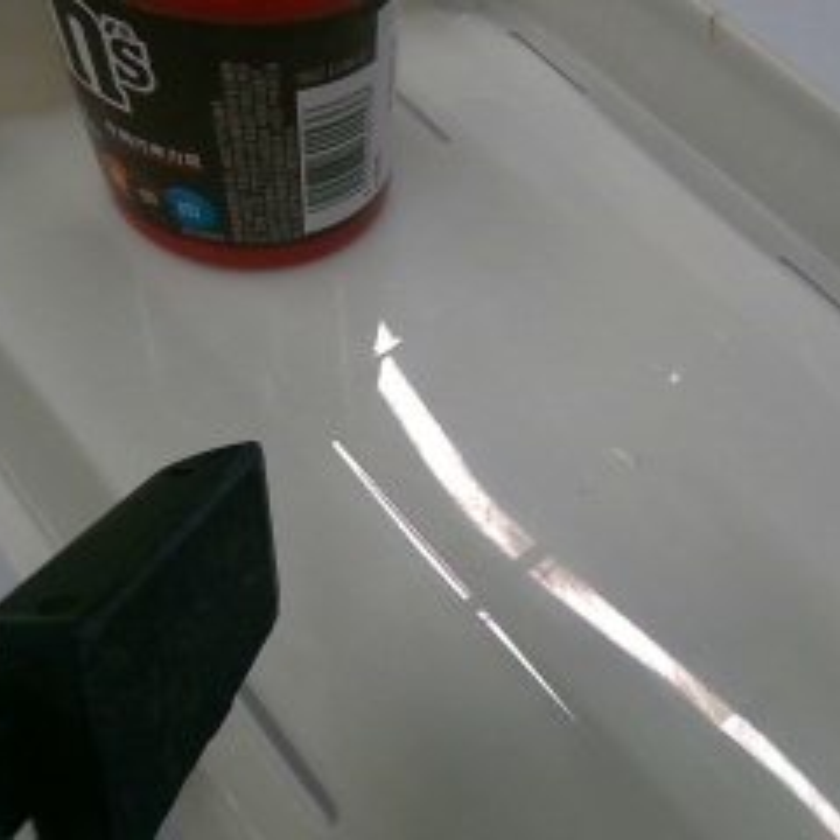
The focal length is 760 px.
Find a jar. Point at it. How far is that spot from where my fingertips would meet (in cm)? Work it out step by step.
Where the fingertips would meet: pixel (591, 464), depth ≈ 11.2 cm
Jar: pixel (232, 120), depth ≈ 13.9 cm
Ahead = object depth − fingertip depth = 13.9 − 11.2 = 2.7 cm
Right of the fingertips ≈ -6.3 cm
Down from the fingertips ≈ -6.1 cm
Distance = √(ahead² + right² + down²) = √(2.7² + (-6.3)² + (-6.1)²) = 9.2 cm
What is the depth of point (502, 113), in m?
0.23
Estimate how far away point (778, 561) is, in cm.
16.4
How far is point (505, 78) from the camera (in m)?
0.23
